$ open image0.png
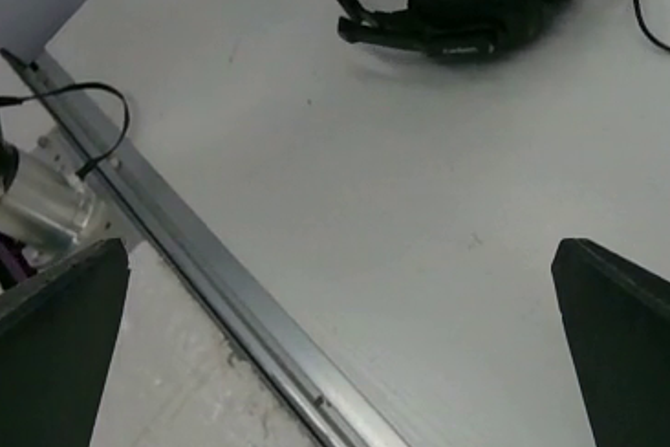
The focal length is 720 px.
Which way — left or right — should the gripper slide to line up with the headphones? Right.
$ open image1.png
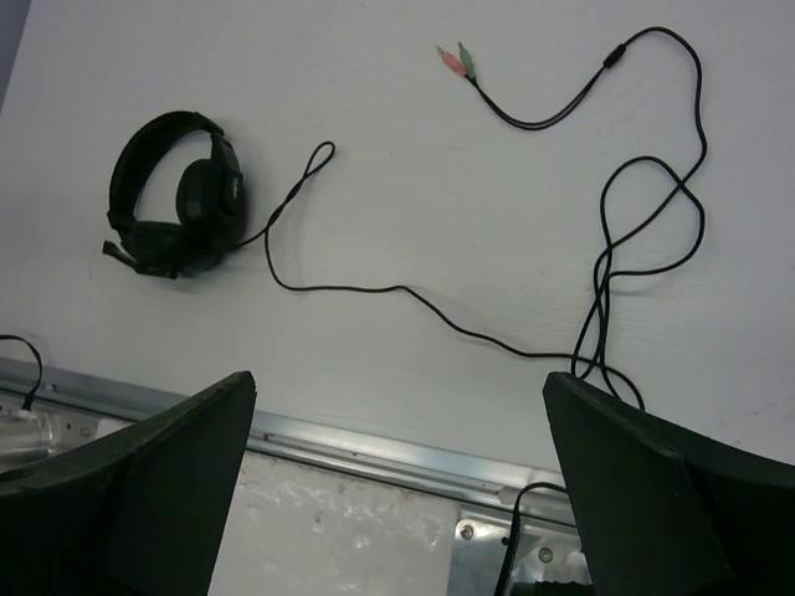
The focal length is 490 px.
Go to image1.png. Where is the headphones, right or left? Left.
